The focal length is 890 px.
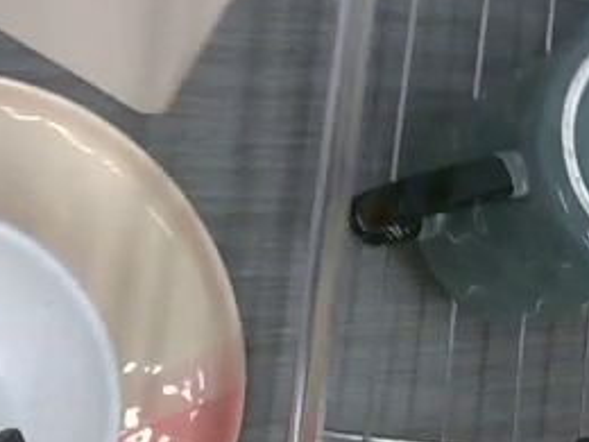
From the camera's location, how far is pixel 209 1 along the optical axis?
0.360 metres

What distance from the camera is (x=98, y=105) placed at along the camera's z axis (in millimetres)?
342

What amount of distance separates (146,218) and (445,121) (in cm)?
13.2

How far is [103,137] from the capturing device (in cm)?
32.5

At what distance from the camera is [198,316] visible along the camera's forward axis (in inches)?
12.79

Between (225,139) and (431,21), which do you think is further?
(431,21)

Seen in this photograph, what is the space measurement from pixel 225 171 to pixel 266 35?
0.058m

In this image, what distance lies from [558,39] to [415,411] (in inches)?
6.91

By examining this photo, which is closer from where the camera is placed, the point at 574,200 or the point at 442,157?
the point at 574,200

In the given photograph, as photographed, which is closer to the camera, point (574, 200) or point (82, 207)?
point (574, 200)

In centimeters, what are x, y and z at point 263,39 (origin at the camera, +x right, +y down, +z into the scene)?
(-1.2, -7.0, 36.3)

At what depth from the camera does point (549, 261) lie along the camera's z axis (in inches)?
10.21

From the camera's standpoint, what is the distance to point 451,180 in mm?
270

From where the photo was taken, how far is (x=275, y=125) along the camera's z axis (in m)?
0.357

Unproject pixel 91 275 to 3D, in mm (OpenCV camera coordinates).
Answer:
(-73, 20, 324)

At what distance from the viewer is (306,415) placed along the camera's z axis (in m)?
0.234

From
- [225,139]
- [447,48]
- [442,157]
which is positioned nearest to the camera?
[442,157]

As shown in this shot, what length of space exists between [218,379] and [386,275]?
8.2 centimetres

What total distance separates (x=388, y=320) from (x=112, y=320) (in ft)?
0.353

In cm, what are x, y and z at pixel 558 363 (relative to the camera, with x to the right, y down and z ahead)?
(11.1, 6.0, 36.7)

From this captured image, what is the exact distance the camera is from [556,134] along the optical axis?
0.840 feet

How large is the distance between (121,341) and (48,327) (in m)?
0.048

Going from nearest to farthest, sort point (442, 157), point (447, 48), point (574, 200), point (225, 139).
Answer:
point (574, 200), point (442, 157), point (225, 139), point (447, 48)
